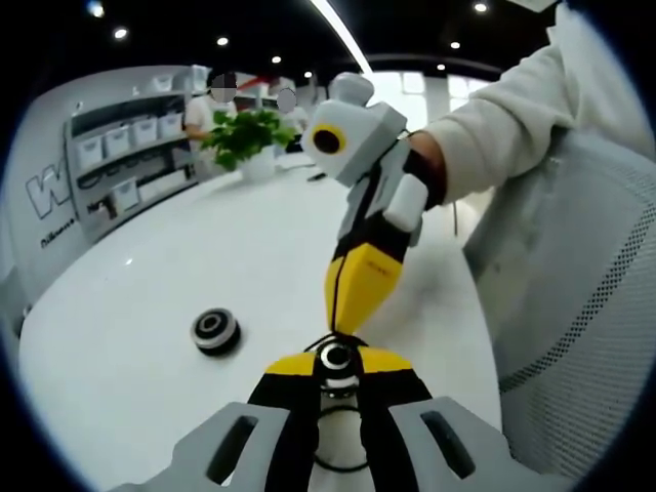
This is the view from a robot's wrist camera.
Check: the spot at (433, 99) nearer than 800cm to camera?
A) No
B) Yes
B
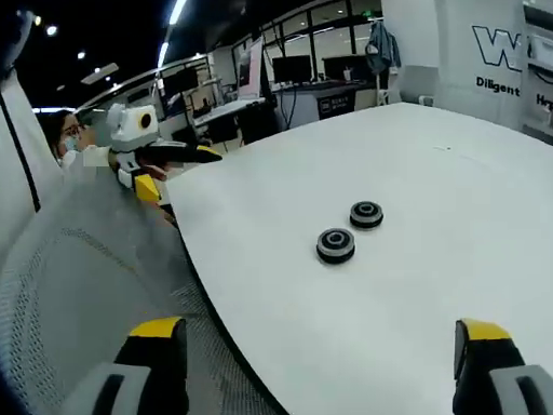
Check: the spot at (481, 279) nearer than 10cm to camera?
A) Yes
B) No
B
